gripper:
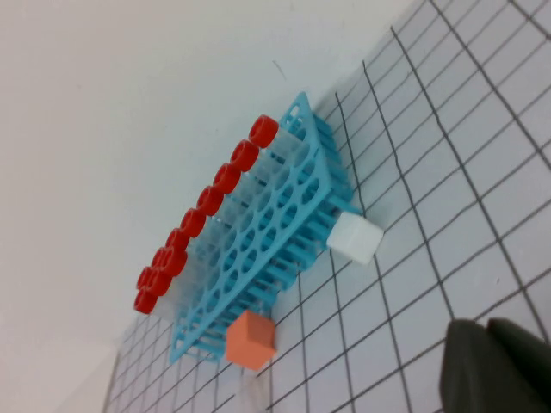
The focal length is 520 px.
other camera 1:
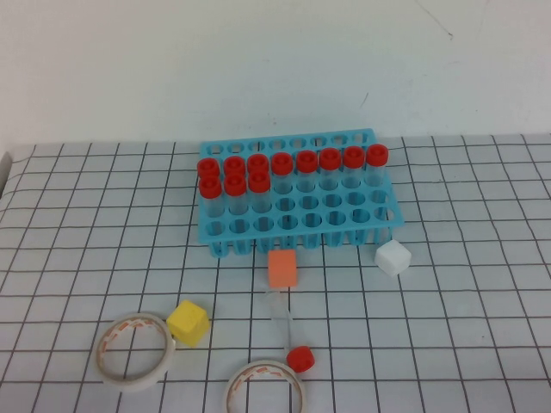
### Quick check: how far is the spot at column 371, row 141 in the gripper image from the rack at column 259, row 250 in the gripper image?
6.1 inches.

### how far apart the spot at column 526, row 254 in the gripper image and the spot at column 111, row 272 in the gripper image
26.7 inches.

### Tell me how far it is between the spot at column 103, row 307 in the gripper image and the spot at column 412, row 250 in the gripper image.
26.0 inches.

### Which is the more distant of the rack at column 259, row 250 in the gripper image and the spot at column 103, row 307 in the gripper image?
The spot at column 103, row 307 in the gripper image.

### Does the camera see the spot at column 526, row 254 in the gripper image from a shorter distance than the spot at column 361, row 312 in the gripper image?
Yes.

